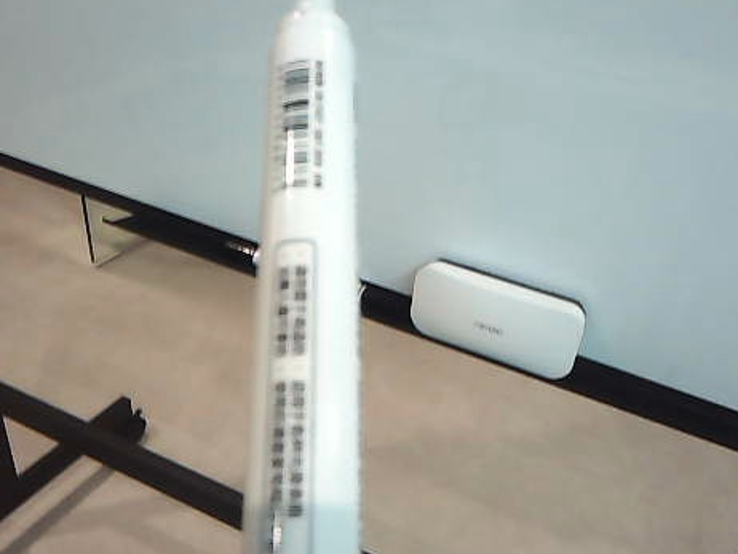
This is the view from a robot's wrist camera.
depth of point (596, 93): 46.0 cm
the marker pen seen at (305, 286) depth estimate: 9.8 cm
camera distance point (240, 126) minus point (579, 246): 9.5 cm
the whiteboard seen at (625, 93) distance from lens: 45.2 cm
far object point (139, 118) vs point (507, 494): Point (507, 494)
